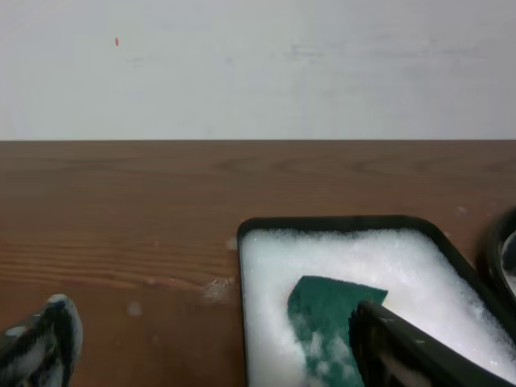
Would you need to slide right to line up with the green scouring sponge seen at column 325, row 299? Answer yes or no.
yes
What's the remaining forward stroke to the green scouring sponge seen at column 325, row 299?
0.131 meters
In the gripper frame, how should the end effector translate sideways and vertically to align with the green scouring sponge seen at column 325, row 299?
0.084 meters to the right; 0.115 meters down
